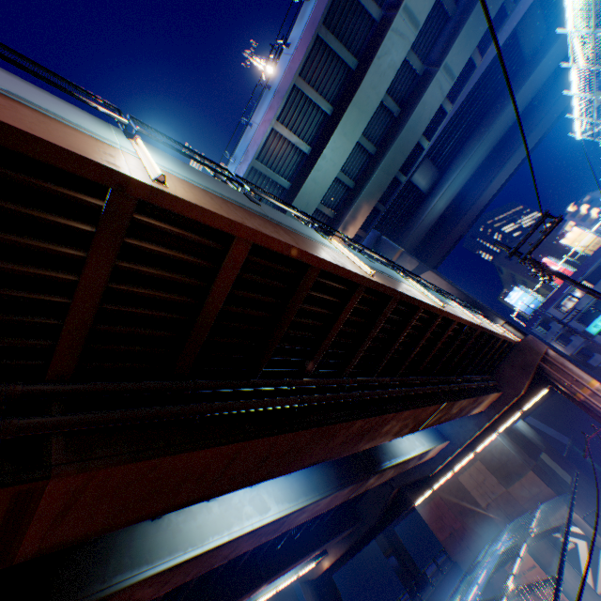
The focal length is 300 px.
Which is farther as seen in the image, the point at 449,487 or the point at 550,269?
the point at 449,487

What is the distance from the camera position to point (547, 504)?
82.2ft

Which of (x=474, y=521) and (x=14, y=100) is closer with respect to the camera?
(x=14, y=100)

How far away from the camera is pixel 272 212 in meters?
7.05

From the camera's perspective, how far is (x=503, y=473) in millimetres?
28562

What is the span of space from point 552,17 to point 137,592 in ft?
151

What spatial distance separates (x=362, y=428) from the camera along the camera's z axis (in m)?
9.33

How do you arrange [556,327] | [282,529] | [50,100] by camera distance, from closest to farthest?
[50,100], [282,529], [556,327]

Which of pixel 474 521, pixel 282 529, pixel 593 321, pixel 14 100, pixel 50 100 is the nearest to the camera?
pixel 14 100

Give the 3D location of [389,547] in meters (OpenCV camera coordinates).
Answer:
(11.41, 31.68, 38.62)

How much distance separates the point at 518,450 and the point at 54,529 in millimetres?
37711

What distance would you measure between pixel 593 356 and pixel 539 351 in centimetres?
3372

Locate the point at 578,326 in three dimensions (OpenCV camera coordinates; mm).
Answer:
(40103, 3719, 43281)

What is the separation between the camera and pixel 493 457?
29312 mm

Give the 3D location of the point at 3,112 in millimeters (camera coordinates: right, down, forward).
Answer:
(-2903, -1839, 2936)

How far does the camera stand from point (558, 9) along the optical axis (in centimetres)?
2644

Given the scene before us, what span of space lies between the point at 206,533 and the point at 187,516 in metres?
0.77

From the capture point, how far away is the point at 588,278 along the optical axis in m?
44.0

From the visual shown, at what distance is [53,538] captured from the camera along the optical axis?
14.7 feet

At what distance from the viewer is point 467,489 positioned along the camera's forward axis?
1195 inches

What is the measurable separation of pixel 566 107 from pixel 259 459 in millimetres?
51814

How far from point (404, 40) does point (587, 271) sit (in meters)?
45.1

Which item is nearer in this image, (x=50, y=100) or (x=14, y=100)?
(x=14, y=100)
